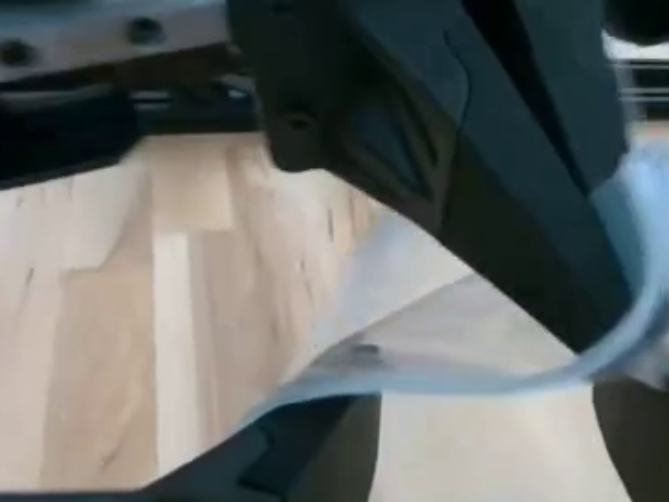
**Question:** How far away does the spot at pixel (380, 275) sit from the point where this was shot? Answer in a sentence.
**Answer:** Measured from the camera, the spot at pixel (380, 275) is 34.0 cm away.

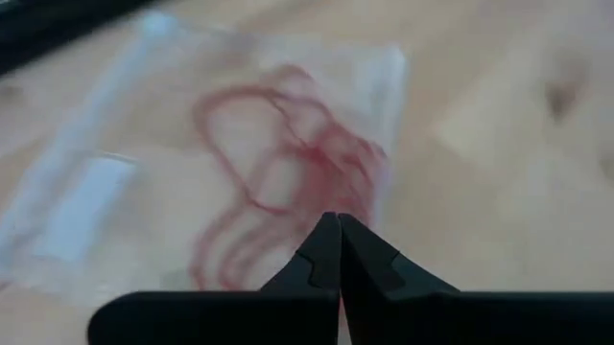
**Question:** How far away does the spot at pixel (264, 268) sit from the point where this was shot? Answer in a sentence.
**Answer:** Measured from the camera, the spot at pixel (264, 268) is 12.8 cm away.

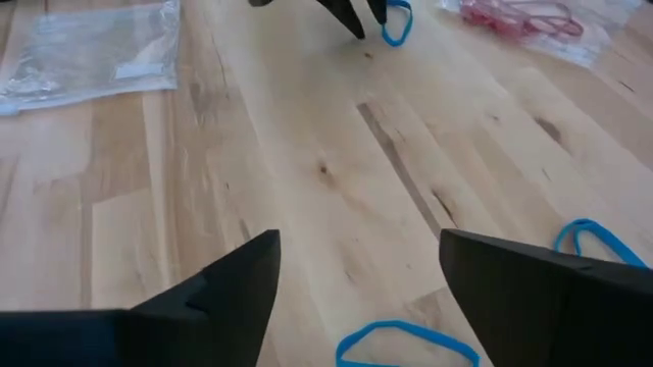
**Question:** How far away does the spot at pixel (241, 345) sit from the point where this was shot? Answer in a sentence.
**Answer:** Measured from the camera, the spot at pixel (241, 345) is 7.1 cm away.

